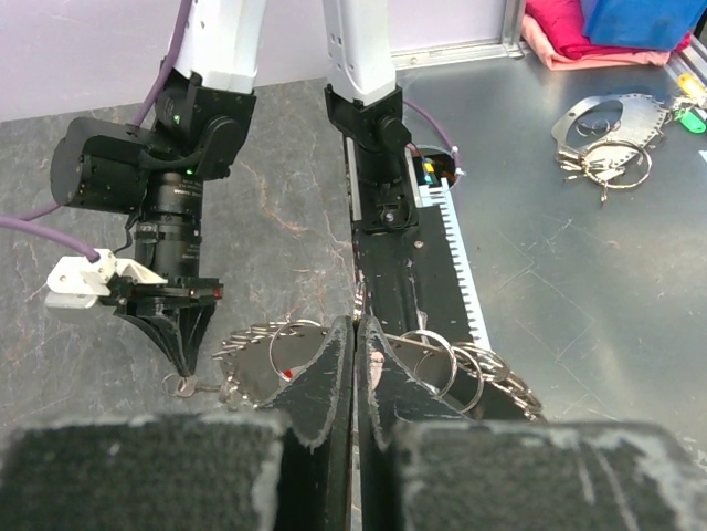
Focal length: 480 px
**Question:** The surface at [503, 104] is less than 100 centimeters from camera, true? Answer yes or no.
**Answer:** Yes

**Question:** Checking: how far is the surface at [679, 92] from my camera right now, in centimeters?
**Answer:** 69.3 centimeters

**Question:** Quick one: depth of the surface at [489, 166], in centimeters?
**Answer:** 64.5 centimeters

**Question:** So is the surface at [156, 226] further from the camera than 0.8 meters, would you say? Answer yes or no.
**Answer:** No

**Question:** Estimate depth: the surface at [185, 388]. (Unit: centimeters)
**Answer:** 49.8 centimeters

